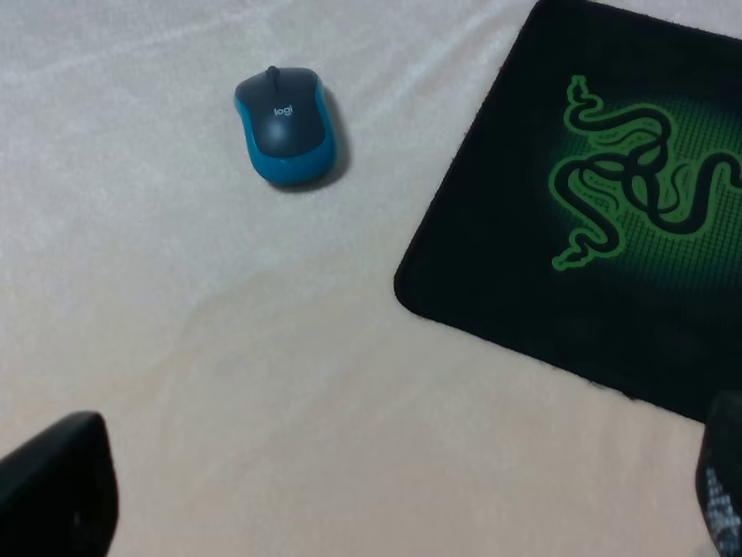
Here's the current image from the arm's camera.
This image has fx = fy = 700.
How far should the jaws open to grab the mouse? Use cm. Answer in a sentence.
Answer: It measures about 5.1cm.
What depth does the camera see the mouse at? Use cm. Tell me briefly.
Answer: Somewhere near 41.3cm.
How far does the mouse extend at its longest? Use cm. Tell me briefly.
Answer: About 7.8cm, I think.
